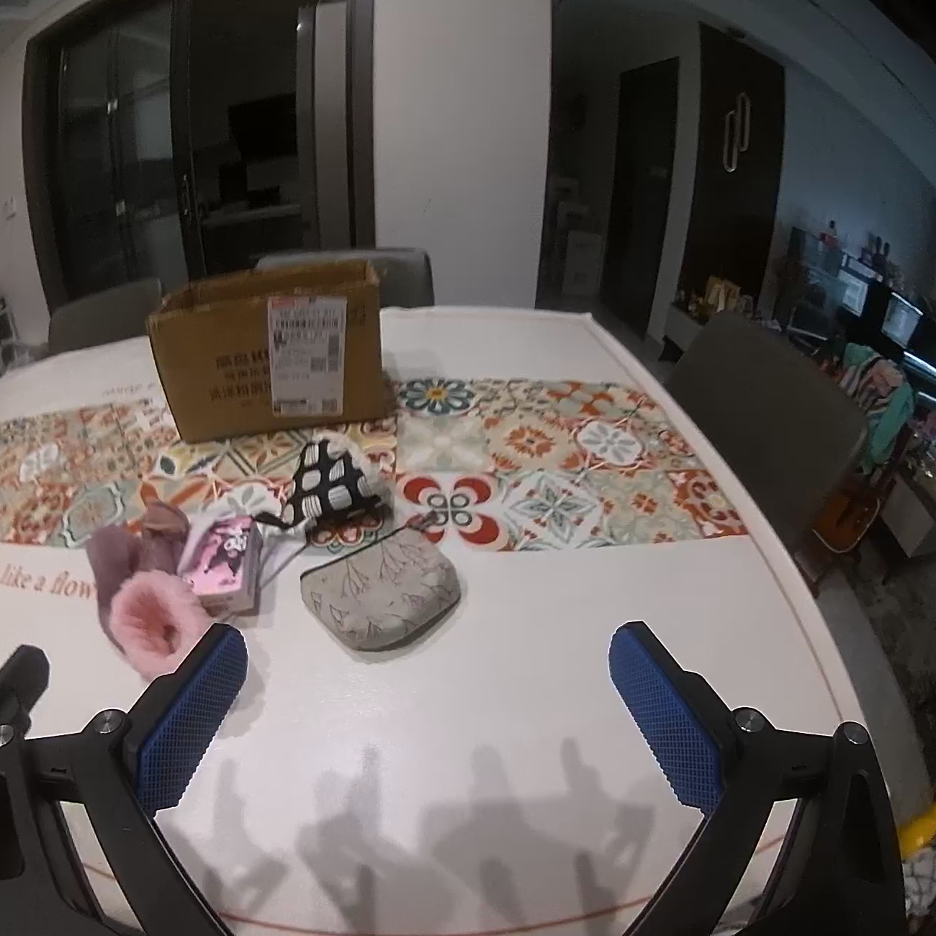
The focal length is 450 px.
**Which would hide a larger part of the camera image when carried close to the lens, the grey pouch or the cardboard box located at (254,349)?**
The cardboard box.

**Which direction, left or right, would you tug the cardboard box located at (254,349) to get it nearer the middle of the image?**
Right.

